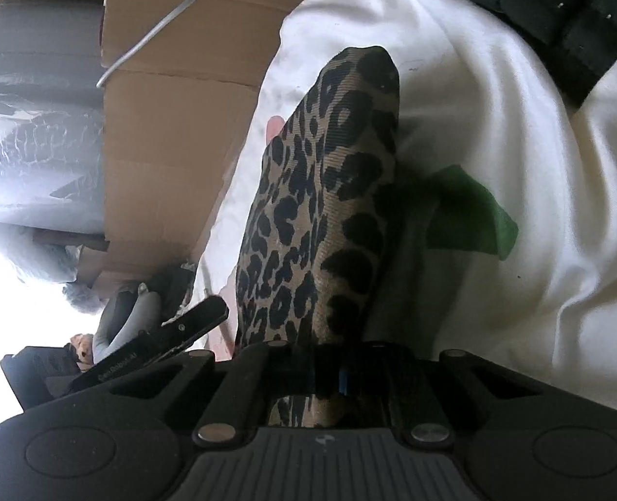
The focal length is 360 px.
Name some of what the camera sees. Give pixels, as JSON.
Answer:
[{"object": "leopard-print garment", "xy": [326, 185]}]

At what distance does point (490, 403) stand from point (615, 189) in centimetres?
6.4

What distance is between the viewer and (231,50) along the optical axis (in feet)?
1.166

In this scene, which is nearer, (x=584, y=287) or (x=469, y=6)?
(x=584, y=287)

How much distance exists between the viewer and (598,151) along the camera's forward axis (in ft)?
0.235

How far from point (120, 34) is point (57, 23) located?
378mm

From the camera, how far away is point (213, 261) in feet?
1.669

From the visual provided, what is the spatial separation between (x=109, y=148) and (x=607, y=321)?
59.9 centimetres

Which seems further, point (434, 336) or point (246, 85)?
point (246, 85)

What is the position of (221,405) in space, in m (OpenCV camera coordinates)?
(-0.017, 0.030, 0.064)

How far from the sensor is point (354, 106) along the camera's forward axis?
100mm

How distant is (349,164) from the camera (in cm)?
9.9

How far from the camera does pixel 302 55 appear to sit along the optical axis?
10.35 inches

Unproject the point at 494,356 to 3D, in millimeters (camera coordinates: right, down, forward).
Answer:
(61, 36, 105)

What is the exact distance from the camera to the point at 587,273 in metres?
0.072

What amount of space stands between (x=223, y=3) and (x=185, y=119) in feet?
0.614

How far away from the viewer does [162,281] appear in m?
0.816
